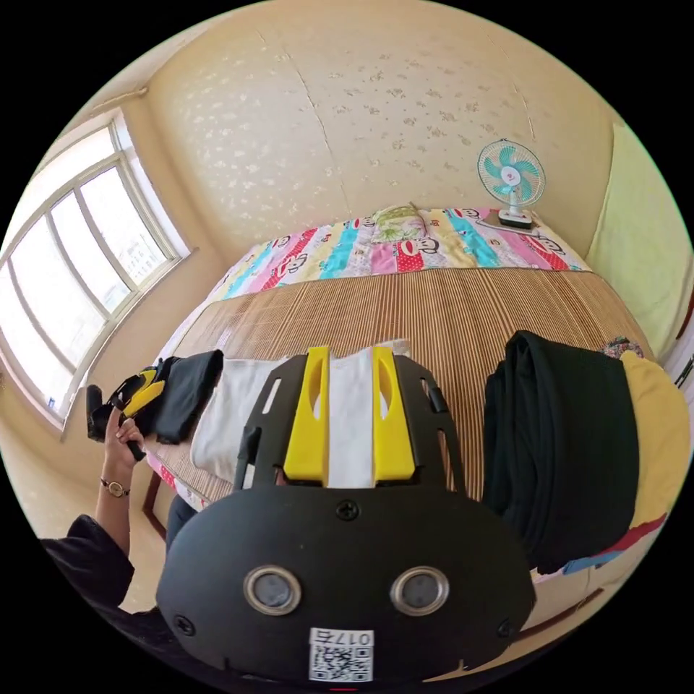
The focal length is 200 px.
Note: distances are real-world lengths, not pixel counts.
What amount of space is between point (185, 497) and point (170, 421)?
0.27 metres

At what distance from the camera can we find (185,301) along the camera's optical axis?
59.82 inches

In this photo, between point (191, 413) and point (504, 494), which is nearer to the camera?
point (504, 494)

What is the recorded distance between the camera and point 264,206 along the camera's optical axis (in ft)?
4.66

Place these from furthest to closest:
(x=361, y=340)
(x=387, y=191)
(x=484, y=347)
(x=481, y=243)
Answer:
(x=387, y=191) > (x=481, y=243) > (x=361, y=340) > (x=484, y=347)

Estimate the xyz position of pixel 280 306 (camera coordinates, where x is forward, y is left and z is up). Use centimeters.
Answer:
(85.5, 27.8, 20.3)

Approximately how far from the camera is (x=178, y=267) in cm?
142.3

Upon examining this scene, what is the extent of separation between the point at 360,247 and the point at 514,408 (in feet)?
3.45

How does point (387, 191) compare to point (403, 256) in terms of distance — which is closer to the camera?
point (403, 256)

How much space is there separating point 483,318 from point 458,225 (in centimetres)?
83.3

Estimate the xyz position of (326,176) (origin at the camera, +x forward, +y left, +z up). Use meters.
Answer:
(1.182, 0.133, 1.308)

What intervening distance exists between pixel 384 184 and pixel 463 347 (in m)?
1.37

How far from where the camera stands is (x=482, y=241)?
0.80 m

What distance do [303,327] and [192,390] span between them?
0.47 meters

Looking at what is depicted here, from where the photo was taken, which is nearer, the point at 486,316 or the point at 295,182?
the point at 486,316

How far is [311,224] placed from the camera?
1512mm

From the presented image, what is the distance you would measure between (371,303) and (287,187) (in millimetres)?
1394

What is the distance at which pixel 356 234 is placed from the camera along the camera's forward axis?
119.9cm

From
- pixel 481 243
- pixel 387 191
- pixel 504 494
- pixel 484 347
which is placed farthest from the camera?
pixel 387 191

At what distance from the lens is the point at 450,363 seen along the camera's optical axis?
0.47 m

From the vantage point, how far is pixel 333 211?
139.6 cm

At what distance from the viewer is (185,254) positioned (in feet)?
4.90

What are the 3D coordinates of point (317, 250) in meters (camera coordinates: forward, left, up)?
(1.186, 0.167, 0.641)
